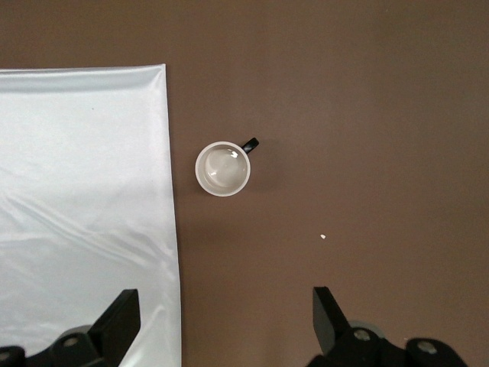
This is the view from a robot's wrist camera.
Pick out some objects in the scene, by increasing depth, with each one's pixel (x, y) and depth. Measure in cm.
white mug: [222, 168], 59.2 cm
white cloth: [87, 216], 60.5 cm

